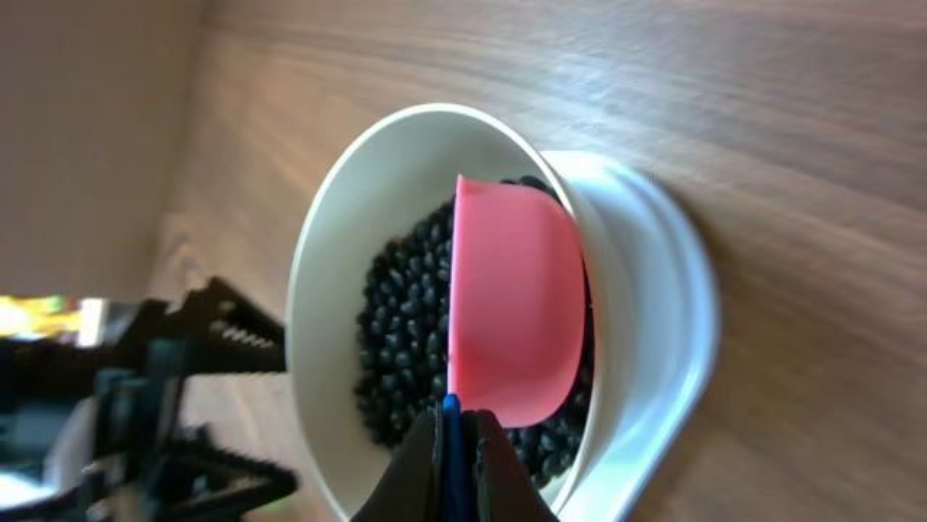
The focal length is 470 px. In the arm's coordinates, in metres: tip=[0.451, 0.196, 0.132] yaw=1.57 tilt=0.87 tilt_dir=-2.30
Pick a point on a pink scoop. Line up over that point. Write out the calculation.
Pink scoop: at (516, 267)
Going straight down, the gripper lands at: (656, 376)
Error right in the picture ≈ -0.006 m
Error up in the picture ≈ 0.035 m
Picture right, in the arm's axes = (cos(yaw), sin(yaw)) = (cos(1.57), sin(1.57)) = (0.001, 1.000)
Picture up, in the arm's axes = (-sin(yaw), cos(yaw)) = (-1.000, 0.001)
Move = error right × picture right + error up × picture up = -0.006 × (0.001, 1.000) + 0.035 × (-1.000, 0.001) = (-0.035, -0.006) m
New position = tip + move = (0.451, 0.196) + (-0.035, -0.006) = (0.416, 0.190) m
Length of the move = √((-0.035)² + (-0.006)²) = 0.036 m
Lined up before the move (within 0.02 m)? 0.036 ≥ 0.02, so no
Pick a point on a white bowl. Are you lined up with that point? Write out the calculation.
White bowl: at (436, 142)
Going straight down, the gripper lands at: (656, 376)
Error right in the picture ≈ -0.072 m
Error up in the picture ≈ 0.095 m
Picture right, in the arm's axes = (cos(yaw), sin(yaw)) = (cos(1.57), sin(1.57)) = (0.001, 1.000)
Picture up, in the arm's axes = (-sin(yaw), cos(yaw)) = (-1.000, 0.001)
Move = error right × picture right + error up × picture up = -0.072 × (0.001, 1.000) + 0.095 × (-1.000, 0.001) = (-0.095, -0.072) m
New position = tip + move = (0.451, 0.196) + (-0.095, -0.072) = (0.356, 0.124) m
Length of the move = √((-0.095)² + (-0.072)²) = 0.119 m
Lined up (within 0.02 m)? 0.119 ≥ 0.02, so no
